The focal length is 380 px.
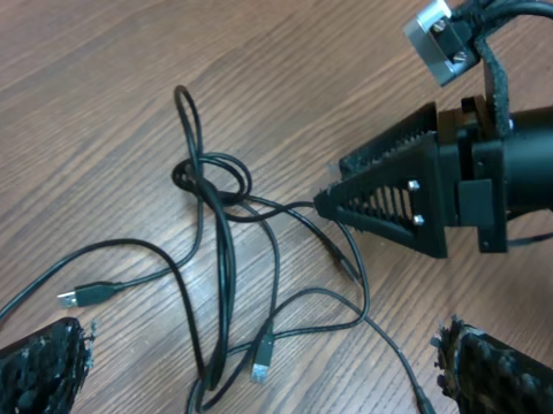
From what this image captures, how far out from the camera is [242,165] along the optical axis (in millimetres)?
366

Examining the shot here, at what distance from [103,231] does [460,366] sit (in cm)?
31.0

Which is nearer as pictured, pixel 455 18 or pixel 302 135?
pixel 455 18

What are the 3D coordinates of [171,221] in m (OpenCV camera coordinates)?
(-0.096, 0.013, 0.340)

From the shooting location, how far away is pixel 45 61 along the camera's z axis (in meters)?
0.373

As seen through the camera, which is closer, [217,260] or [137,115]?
[217,260]

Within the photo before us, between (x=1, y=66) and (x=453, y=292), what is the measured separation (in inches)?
19.48

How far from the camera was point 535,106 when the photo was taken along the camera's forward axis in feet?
1.460

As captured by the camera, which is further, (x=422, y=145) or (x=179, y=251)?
(x=179, y=251)

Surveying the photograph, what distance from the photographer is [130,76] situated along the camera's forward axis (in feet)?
1.250

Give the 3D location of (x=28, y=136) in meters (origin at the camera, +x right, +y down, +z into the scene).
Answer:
(-0.234, -0.067, 0.346)

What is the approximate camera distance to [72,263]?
317 mm

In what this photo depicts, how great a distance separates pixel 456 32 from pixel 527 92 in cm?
33.9

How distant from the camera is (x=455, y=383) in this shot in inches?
3.69

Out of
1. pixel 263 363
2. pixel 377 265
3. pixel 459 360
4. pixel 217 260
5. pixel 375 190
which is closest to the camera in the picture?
pixel 459 360

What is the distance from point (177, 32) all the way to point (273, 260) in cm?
26.9

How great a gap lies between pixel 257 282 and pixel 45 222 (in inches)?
7.65

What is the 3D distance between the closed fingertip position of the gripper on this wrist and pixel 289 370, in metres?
0.245

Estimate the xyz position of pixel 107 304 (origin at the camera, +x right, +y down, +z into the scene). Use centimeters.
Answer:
(-14.2, 8.2, 31.1)

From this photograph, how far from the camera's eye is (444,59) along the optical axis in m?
0.195

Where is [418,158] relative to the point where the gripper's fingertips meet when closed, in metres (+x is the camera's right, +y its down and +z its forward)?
(0.075, -0.059, 0.095)

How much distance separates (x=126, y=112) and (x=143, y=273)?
162mm

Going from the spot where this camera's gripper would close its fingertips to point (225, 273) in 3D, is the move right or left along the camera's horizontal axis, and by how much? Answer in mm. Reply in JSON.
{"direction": "left", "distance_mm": 42}

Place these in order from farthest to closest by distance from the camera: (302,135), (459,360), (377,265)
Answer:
(302,135) > (377,265) > (459,360)

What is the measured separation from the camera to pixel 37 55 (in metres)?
0.373

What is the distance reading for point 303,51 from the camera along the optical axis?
42.2 cm

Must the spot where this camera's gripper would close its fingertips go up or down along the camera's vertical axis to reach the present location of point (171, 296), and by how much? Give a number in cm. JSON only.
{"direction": "down", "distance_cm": 4.3}
